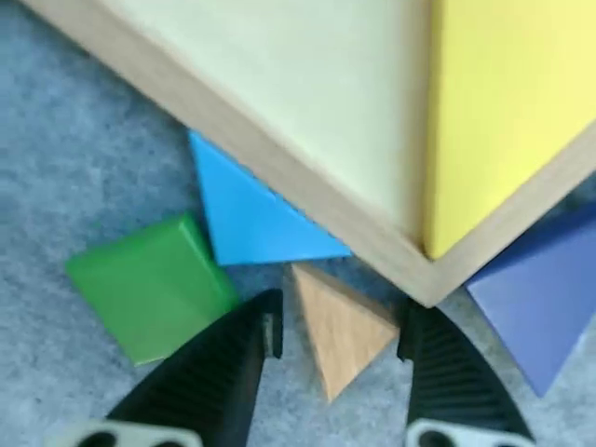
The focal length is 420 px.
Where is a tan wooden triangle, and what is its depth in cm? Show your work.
Location: (350, 326)
Edge pixels: (309, 334), (388, 311)
Apparent span = √((388 - 309)² + (334 - 311)²) = 82 px
Real span ≈ 2.3 cm
Depth = focal length × real span / apparent span = 420 × 2.3 / 82 = 11.8 cm
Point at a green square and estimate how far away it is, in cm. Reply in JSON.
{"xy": [154, 284], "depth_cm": 10.9}
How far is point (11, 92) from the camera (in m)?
0.092
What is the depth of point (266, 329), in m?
0.109
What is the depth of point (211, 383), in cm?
8.8
